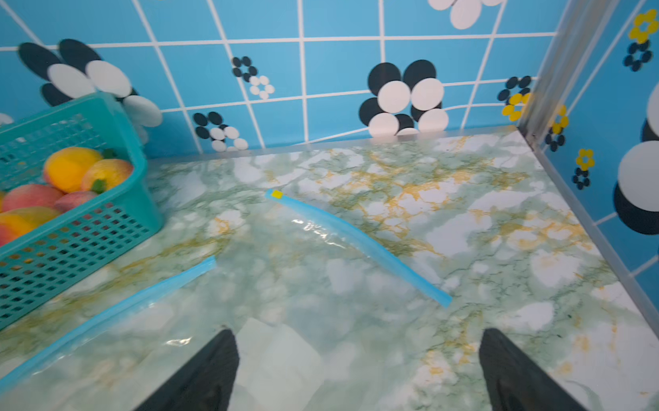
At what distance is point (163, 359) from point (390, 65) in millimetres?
451

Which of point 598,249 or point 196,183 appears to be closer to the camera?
point 598,249

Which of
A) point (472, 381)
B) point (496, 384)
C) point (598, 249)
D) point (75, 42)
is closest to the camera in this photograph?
point (496, 384)

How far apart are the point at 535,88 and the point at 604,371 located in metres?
0.39

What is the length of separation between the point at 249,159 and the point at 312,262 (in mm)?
223

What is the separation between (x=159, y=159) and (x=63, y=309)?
243mm

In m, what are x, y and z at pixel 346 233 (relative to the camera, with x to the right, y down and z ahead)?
(0.024, 0.034, 0.358)

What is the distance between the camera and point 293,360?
0.915 ft

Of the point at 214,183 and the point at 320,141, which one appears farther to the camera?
the point at 320,141

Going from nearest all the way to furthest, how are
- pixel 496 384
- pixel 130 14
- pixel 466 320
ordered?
pixel 496 384, pixel 466 320, pixel 130 14

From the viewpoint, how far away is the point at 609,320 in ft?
0.84

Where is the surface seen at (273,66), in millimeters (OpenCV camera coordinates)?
(-83, -196, 401)

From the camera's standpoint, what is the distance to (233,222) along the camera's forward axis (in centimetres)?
39.3

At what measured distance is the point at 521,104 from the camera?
442mm

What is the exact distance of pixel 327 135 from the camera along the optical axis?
19.26 inches

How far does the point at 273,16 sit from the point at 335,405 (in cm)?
42.5

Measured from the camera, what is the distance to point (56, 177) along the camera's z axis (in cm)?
41.0

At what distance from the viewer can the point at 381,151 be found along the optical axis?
0.44m

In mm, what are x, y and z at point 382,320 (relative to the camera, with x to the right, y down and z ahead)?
(59, 114, 288)

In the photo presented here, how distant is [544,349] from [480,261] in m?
0.10

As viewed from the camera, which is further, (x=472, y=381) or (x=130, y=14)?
(x=130, y=14)

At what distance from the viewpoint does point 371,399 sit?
0.25 metres

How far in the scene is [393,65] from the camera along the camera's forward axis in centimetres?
39.9
